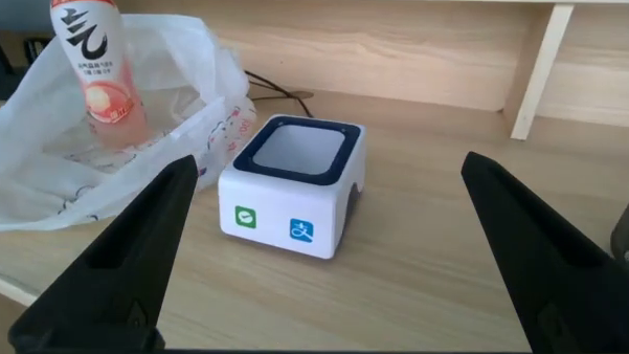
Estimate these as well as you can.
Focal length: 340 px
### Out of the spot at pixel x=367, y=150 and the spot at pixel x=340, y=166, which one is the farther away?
spot at pixel x=367, y=150

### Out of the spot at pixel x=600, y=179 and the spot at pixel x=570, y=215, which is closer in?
spot at pixel x=570, y=215

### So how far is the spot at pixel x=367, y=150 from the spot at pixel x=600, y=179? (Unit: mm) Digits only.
240

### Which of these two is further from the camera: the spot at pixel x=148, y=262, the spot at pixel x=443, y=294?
spot at pixel x=443, y=294

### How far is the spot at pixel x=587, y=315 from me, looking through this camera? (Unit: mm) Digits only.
68

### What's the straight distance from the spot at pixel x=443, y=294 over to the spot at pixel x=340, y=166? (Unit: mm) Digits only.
114

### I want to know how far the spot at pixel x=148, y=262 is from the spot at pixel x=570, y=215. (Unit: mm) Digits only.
351

